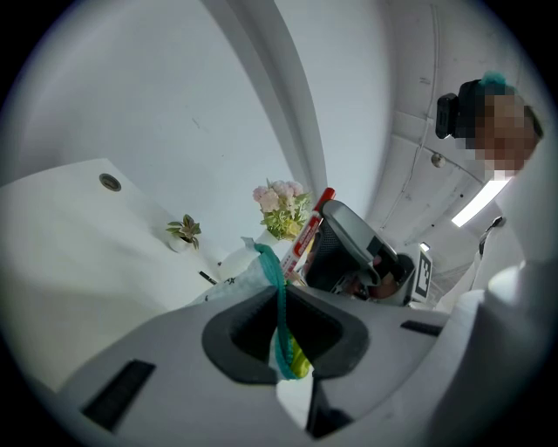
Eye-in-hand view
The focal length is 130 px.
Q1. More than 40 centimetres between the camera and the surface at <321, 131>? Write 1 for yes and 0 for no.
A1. 1

